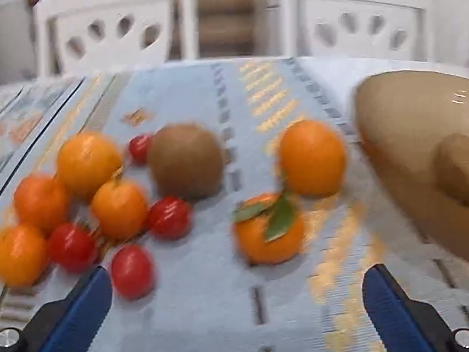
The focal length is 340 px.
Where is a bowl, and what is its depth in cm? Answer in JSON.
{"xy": [394, 106], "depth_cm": 29.5}
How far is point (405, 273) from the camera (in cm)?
19.4
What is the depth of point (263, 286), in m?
0.195
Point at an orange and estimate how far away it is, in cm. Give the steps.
Pixel: (311, 149)
Edges: (312, 120), (312, 196)
Span in pixels = 196 - 120 = 76 px
Real span ≈ 5.6 cm
Distance from the camera = focal length × real span / span in pixels = 340 × 5.6 / 76 = 25.1 cm
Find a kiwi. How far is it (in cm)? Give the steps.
Pixel: (186, 159)
Edges: (147, 161), (224, 161)
Span in pixels = 224 - 147 = 77 px
Real span ≈ 5.7 cm
Distance from the camera = focal length × real span / span in pixels = 340 × 5.7 / 77 = 25.2 cm
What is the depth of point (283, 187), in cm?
27.1
